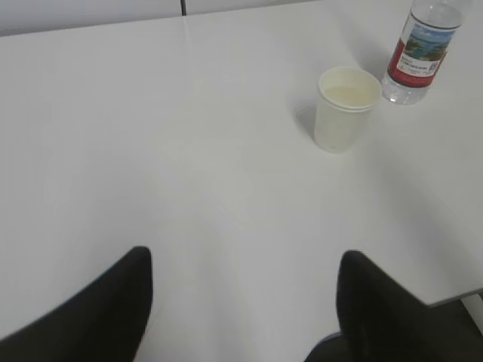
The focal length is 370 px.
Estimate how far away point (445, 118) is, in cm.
51.2
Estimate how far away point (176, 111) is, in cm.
50.7
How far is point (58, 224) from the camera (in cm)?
38.6
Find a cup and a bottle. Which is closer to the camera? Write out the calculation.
Cup: at (346, 107), depth ~ 39.9 cm
Bottle: at (422, 47), depth ~ 45.3 cm
Compare the depths: 39.9 < 45.3
Closer: cup
